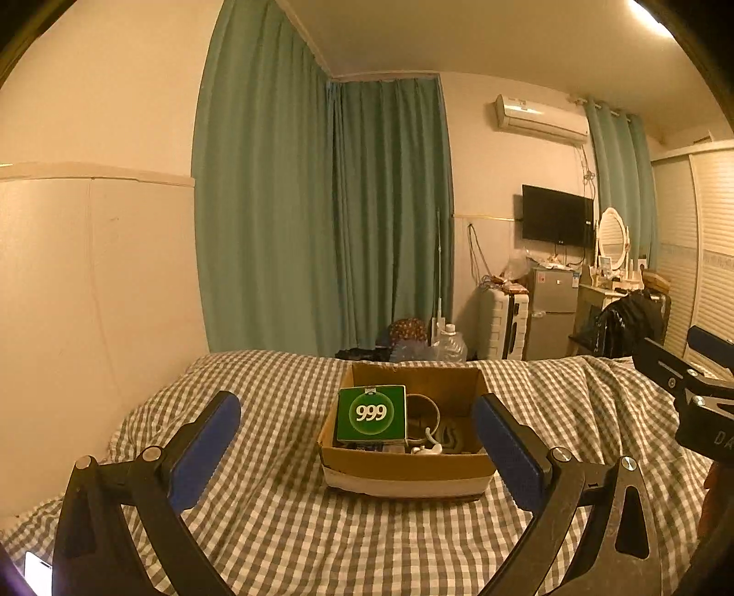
point [360, 83] distance from viewpoint: 1.88 m
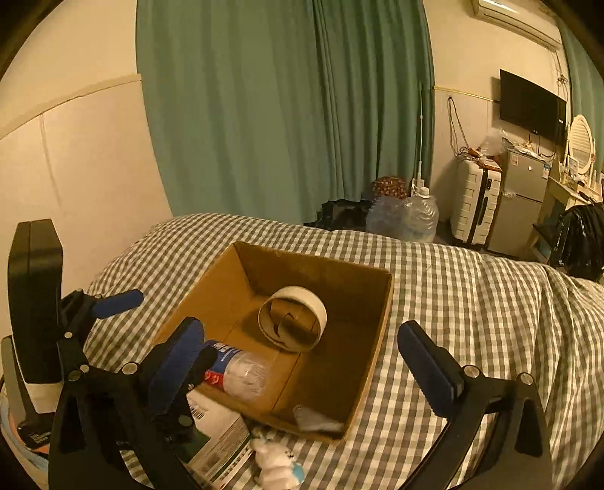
point [162, 357] distance from viewpoint: 0.07 m
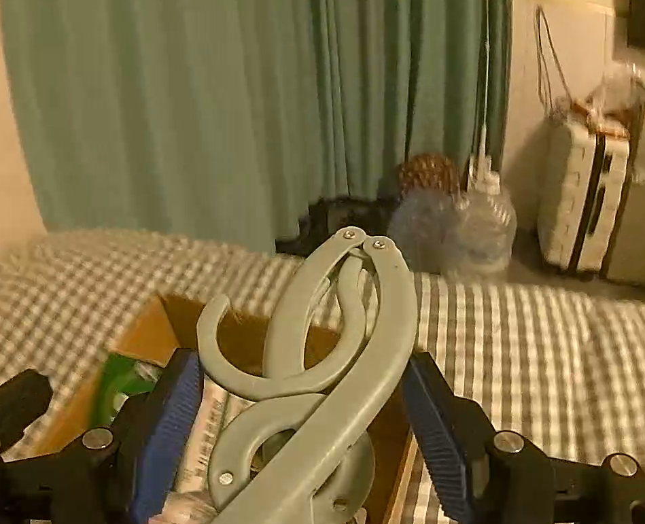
point [476, 83] distance from viewpoint: 1.82 m
